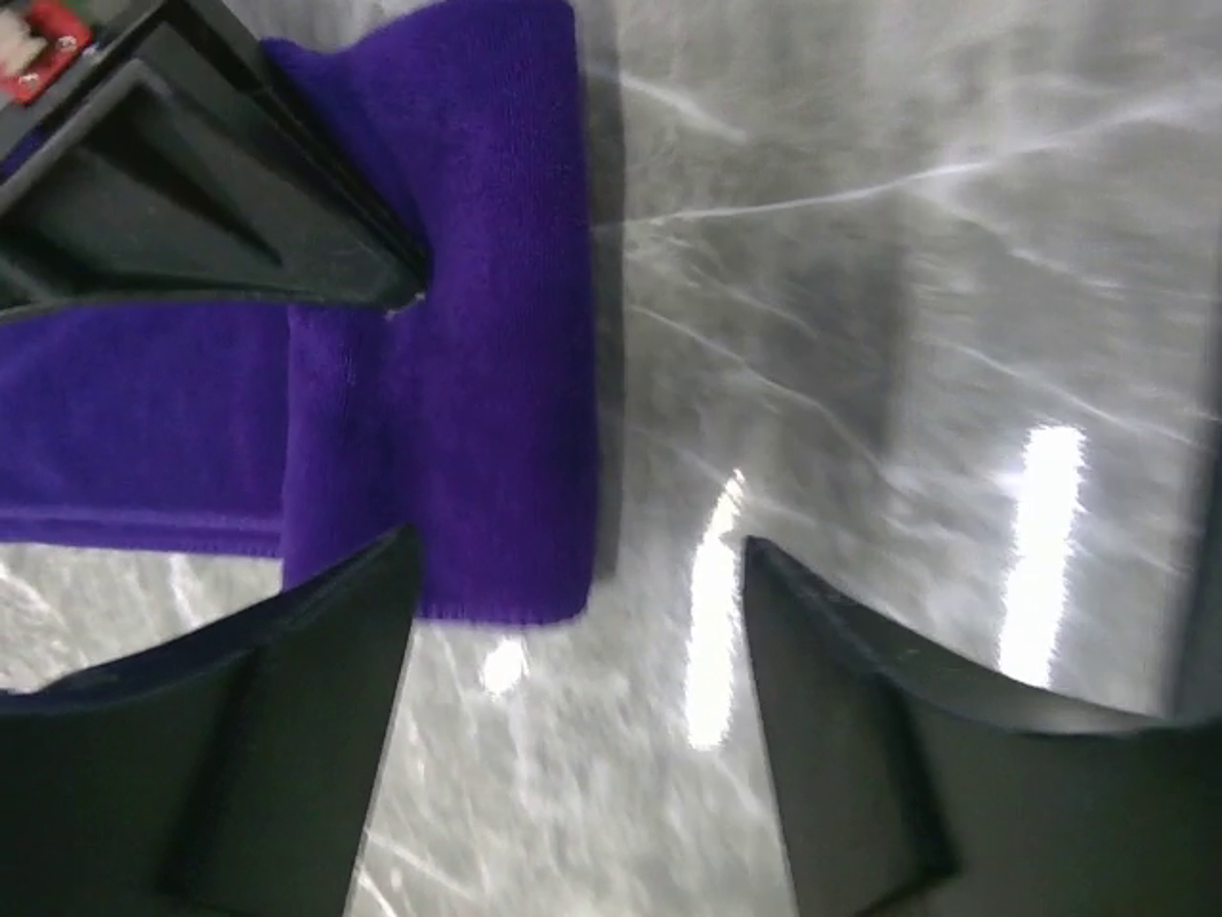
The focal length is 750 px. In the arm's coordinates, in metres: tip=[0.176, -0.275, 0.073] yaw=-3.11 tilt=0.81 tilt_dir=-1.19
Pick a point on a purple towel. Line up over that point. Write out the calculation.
Purple towel: at (218, 428)
Going straight down, the gripper lands at: (666, 499)
Error right in the image ≈ -0.157 m
Error up in the image ≈ 0.014 m
Image right, in the arm's axes = (cos(yaw), sin(yaw)) = (cos(-3.11), sin(-3.11)) = (-1.000, -0.032)
Image up, in the arm's axes = (-sin(yaw), cos(yaw)) = (0.032, -1.000)
Move = error right × image right + error up × image up = -0.157 × (-1.000, -0.032) + 0.014 × (0.032, -1.000) = (0.157, -0.009) m
Goal = tip + move = (0.176, -0.275) + (0.157, -0.009) = (0.333, -0.284) m
Distance to move = √(0.157² + (-0.009)²) = 0.157 m
Lined up to begin with (within 0.02 m)? 0.157 ≥ 0.02, so no
